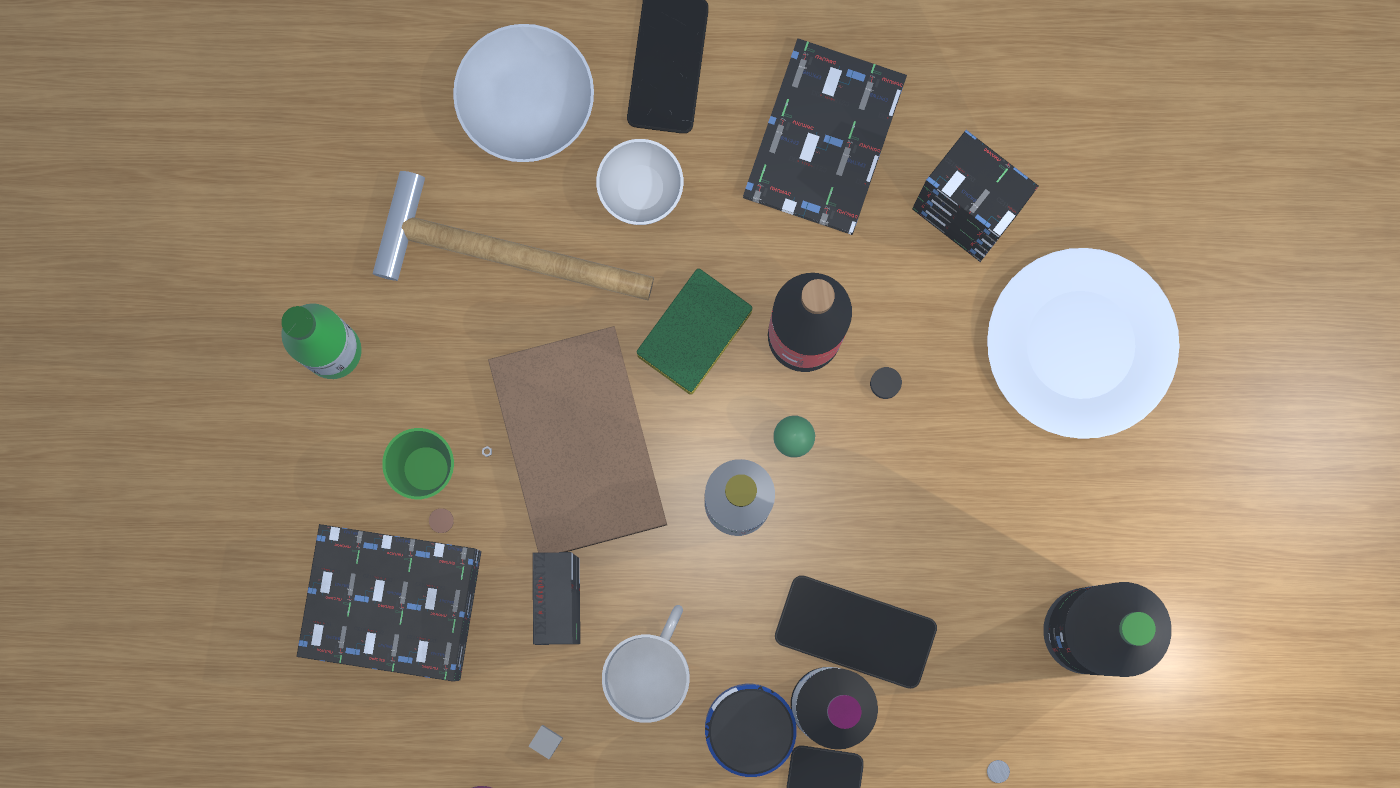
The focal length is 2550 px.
### What depth would a depth sensor at the camera report for the bottle at <739, 497> in meters?
2.40

### distance camera the spot at pixel <629, 407>
(Unit: meters)
2.60

### What is the Euclidean distance between the plate at <1083, 343> and the bottle at <739, 497> in meters?
0.45

### How far off is the plate at <1083, 343> from whoever took this picture in meters?
2.62

### depth of the spot at pixel <685, 347>
(Unit: meters)
2.59

### Estimate depth: the spot at pixel <467, 84>. (Unit: meters)
2.64

### Depth reading at the spot at pixel <701, 632> in meters?
2.60

